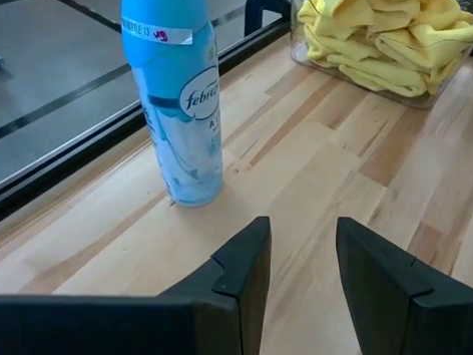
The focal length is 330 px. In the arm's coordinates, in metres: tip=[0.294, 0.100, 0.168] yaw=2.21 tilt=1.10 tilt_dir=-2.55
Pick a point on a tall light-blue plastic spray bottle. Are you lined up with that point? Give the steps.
Tall light-blue plastic spray bottle: pixel (167, 29)
Going straight down, the gripper lands: below the picture
Gap right in the picture ≈ -0.074 m
Gap up in the picture ≈ 0.128 m
Picture right, in the arm's axes = (cos(yaw), sin(yaw)) = (cos(2.21), sin(2.21)) = (-0.597, 0.803)
Picture up, in the arm's axes = (-sin(yaw), cos(yaw)) = (-0.803, -0.597)
Move = gap right × picture right + gap up × picture up = -0.074 × (-0.597, 0.803) + 0.128 × (-0.803, -0.597) = (-0.059, -0.136) m
New position = tip + move = (0.294, 0.100) + (-0.059, -0.136) = (0.235, -0.036) m
Distance to move = √((-0.059)² + (-0.136)²) = 0.148 m
Lined up (within 0.02 m)? 0.148 ≥ 0.02, so no
